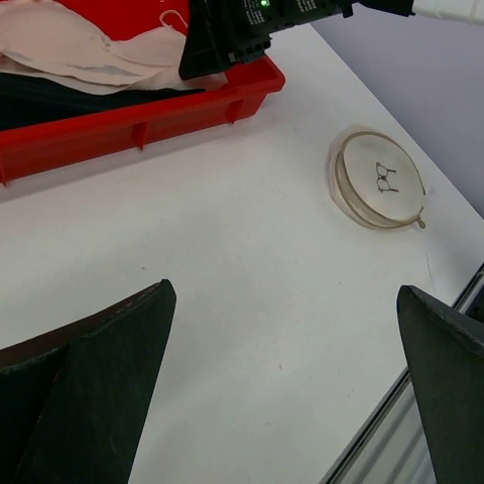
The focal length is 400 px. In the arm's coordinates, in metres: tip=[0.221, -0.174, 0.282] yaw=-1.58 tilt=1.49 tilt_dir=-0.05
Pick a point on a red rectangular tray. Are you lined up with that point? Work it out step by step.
Red rectangular tray: at (22, 151)
Where the gripper would land if lowered straight down: (157, 416)
Offset right in the image ≈ -0.173 m
Offset up in the image ≈ 0.200 m
Image right, in the arm's axes = (cos(yaw), sin(yaw)) = (cos(-1.58), sin(-1.58)) = (-0.009, -1.000)
Image up, in the arm's axes = (-sin(yaw), cos(yaw)) = (1.000, -0.009)
Move = offset right × image right + offset up × image up = -0.173 × (-0.009, -1.000) + 0.200 × (1.000, -0.009) = (0.202, 0.171) m
Target = tip + move = (0.221, -0.174) + (0.202, 0.171) = (0.423, -0.003) m
Distance to move = √(0.202² + 0.171²) = 0.265 m
Lined up (within 0.02 m)? 0.265 ≥ 0.02, so no
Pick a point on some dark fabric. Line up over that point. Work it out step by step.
Dark fabric: at (13, 101)
Where the gripper would land if lowered straight down: (157, 416)
Offset right in the image ≈ -0.204 m
Offset up in the image ≈ 0.265 m
Image right, in the arm's axes = (cos(yaw), sin(yaw)) = (cos(-1.58), sin(-1.58)) = (-0.009, -1.000)
Image up, in the arm's axes = (-sin(yaw), cos(yaw)) = (1.000, -0.009)
Move = offset right × image right + offset up × image up = -0.204 × (-0.009, -1.000) + 0.265 × (1.000, -0.009) = (0.267, 0.202) m
Target = tip + move = (0.221, -0.174) + (0.267, 0.202) = (0.488, 0.028) m
Distance to move = √(0.267² + 0.202²) = 0.335 m
Lined up to begin with (within 0.02 m)? 0.335 ≥ 0.02, so no
